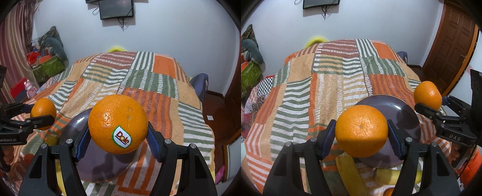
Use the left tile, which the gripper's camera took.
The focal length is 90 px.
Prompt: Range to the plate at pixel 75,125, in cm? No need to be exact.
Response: about 23 cm

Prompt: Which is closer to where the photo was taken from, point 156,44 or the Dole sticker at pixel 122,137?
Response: the Dole sticker at pixel 122,137

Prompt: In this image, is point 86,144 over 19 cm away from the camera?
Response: no

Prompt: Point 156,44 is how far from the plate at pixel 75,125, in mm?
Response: about 1159 mm

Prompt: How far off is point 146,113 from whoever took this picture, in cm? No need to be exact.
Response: about 25 cm

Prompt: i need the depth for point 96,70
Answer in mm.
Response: about 395 mm

